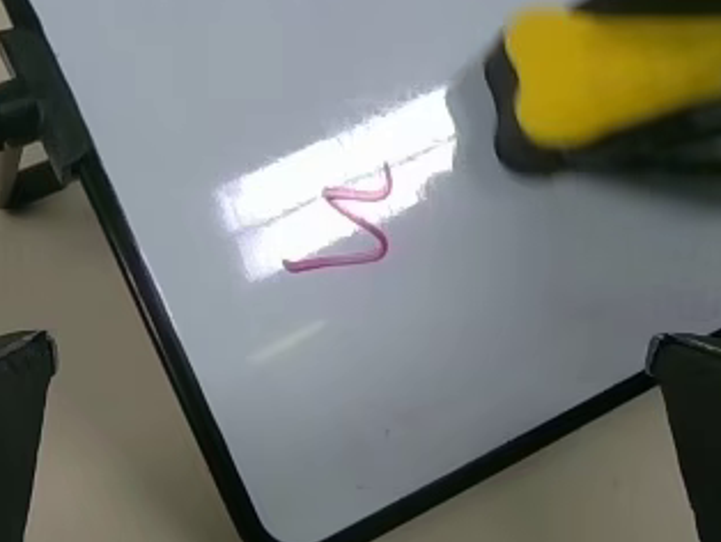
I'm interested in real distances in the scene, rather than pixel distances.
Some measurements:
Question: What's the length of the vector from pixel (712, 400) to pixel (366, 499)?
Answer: approx. 4 inches

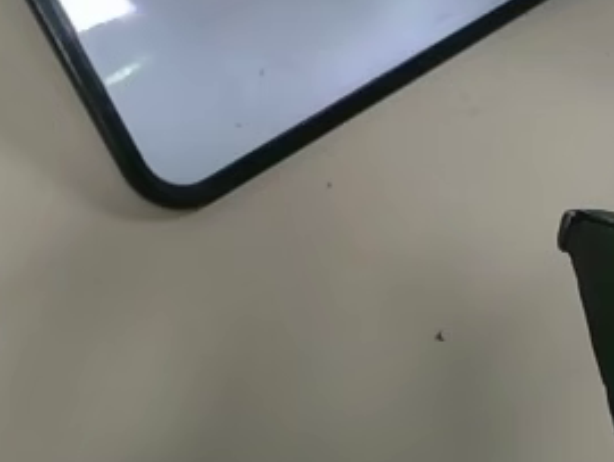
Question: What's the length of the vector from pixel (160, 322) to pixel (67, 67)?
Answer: approx. 2 inches

